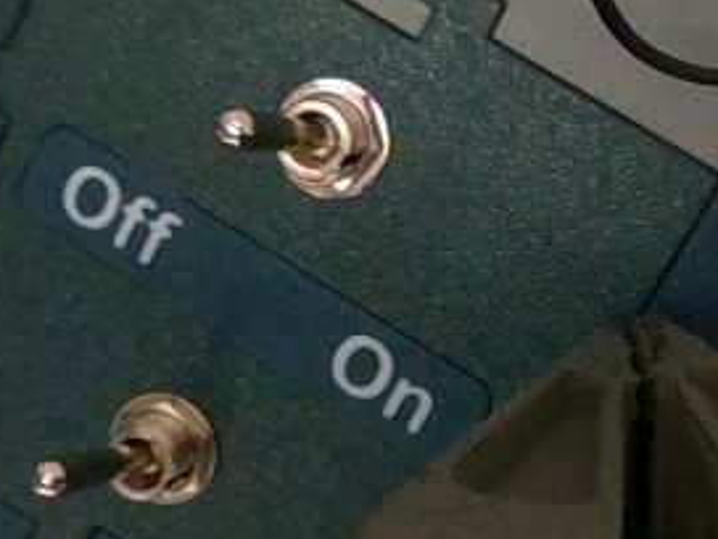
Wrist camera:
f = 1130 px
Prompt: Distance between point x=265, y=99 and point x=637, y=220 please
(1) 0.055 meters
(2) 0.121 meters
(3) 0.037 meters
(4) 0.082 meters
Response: (1)

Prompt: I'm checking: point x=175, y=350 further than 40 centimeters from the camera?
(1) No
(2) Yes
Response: (1)

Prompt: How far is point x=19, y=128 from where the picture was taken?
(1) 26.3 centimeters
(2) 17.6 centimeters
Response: (2)

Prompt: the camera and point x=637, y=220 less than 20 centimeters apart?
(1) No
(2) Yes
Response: (2)

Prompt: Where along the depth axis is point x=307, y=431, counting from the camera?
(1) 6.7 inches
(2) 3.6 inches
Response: (1)

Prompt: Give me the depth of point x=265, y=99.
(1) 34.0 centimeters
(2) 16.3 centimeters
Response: (2)

